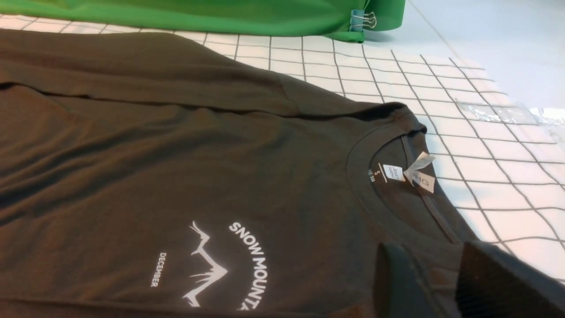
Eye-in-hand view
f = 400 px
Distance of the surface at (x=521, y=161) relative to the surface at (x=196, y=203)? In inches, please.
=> Roughly 13.6 in in a straight line.
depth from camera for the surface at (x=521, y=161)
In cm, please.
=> About 43.7 cm.
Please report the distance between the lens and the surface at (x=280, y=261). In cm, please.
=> It's 29.3 cm away.
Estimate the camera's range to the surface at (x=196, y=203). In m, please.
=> Somewhere near 0.331 m.
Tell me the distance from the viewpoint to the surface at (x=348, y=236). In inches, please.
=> Depth: 12.6 in.
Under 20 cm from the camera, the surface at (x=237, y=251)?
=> no
